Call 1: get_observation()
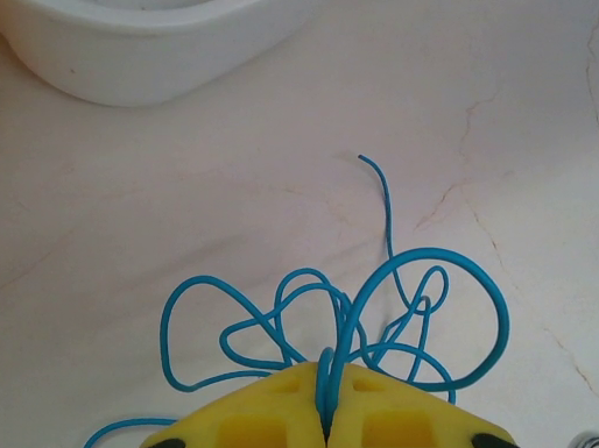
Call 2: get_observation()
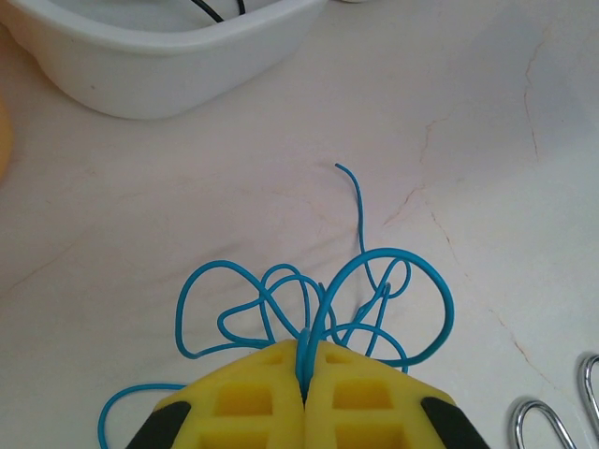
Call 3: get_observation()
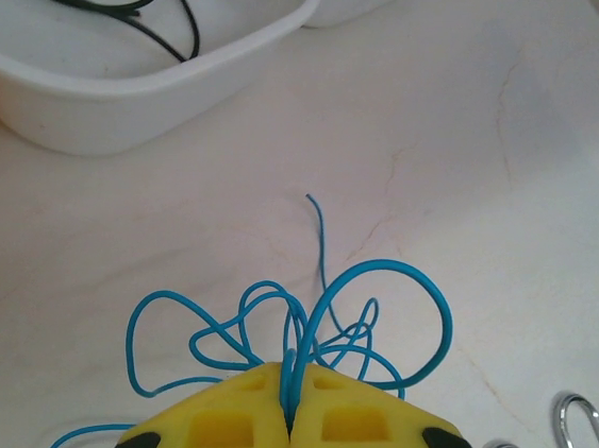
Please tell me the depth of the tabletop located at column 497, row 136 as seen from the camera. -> roughly 32.2 cm
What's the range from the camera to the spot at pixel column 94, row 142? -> roughly 16.4 cm
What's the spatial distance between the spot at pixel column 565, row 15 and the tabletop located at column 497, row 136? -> roughly 24.7 cm
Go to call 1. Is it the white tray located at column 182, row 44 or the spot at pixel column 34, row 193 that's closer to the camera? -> the white tray located at column 182, row 44
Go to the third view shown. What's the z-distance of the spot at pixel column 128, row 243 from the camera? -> roughly 17.6 cm
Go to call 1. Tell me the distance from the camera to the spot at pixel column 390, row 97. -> roughly 22.9 cm
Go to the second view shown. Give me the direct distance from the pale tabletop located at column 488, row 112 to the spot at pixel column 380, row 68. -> roughly 9.3 cm
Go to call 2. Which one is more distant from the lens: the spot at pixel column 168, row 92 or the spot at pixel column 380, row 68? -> the spot at pixel column 380, row 68
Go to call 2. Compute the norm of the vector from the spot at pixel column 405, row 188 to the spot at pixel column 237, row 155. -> roughly 9.9 cm
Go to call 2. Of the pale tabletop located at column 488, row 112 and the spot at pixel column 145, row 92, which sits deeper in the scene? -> the pale tabletop located at column 488, row 112
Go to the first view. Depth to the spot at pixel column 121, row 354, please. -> roughly 15.5 cm
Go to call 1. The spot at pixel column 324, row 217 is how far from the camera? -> roughly 19.5 cm
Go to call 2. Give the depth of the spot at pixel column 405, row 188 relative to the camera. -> roughly 21.6 cm
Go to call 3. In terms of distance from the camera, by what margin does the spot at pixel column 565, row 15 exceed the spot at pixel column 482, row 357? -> roughly 22.0 cm
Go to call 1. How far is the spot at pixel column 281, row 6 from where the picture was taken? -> roughly 15.8 cm
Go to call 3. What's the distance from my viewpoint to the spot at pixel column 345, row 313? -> roughly 20.9 cm
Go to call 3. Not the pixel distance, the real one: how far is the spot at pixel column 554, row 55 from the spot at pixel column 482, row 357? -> roughly 33.0 cm
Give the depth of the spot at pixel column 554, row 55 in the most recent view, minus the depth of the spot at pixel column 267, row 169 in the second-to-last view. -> 22.7 cm
